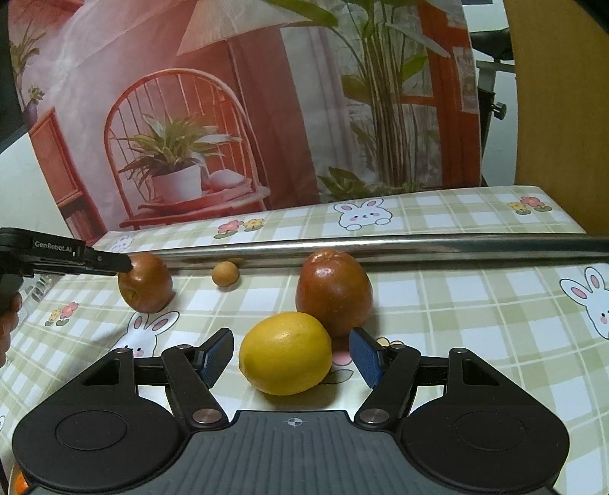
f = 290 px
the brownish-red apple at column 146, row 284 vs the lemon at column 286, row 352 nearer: the lemon
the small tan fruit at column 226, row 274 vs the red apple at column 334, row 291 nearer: the red apple
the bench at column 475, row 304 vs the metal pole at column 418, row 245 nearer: the bench
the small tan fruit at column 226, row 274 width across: 3.5 centimeters
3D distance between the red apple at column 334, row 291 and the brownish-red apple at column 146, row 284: 22.0 centimeters
